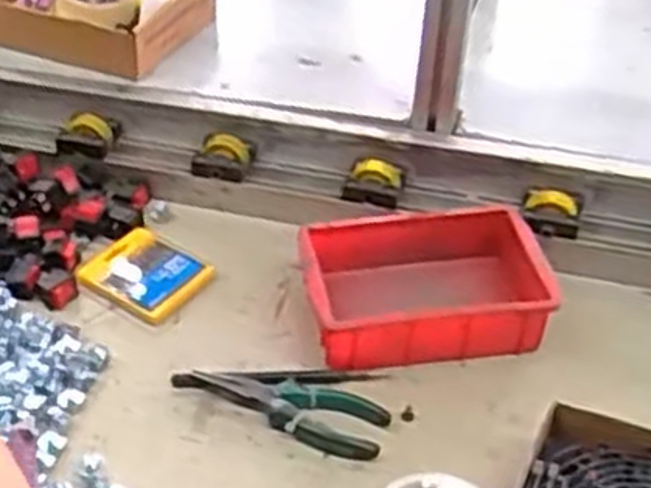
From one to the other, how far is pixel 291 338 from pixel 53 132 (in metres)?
0.37

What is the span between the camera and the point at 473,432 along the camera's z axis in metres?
0.83

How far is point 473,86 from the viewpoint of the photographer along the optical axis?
3.640 feet

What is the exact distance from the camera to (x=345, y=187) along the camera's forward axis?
1021mm

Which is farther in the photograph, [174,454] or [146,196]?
[146,196]

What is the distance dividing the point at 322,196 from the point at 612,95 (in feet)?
1.02

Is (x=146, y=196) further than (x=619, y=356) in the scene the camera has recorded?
Yes

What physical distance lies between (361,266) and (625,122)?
0.31 m

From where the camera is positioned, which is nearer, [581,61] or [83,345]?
[83,345]

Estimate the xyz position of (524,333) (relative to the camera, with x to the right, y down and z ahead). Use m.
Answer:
(0.160, 0.073, 0.882)

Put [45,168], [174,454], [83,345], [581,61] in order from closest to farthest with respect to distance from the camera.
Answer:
[174,454]
[83,345]
[45,168]
[581,61]

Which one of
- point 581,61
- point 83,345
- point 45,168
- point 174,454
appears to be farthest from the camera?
point 581,61

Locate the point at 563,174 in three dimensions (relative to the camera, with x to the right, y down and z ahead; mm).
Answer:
(214, -62, 995)

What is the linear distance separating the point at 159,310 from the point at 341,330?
0.17 meters

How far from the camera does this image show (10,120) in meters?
1.10

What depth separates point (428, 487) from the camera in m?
0.79

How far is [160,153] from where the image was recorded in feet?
3.50

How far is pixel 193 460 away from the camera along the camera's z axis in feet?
2.63

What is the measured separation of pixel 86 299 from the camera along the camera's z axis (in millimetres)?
932

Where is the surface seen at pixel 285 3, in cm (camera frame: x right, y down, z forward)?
(-4.9, -28.4, 127.5)

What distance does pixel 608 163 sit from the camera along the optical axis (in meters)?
0.98

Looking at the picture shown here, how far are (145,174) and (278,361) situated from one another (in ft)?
0.91

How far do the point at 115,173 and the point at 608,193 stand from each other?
46.7cm
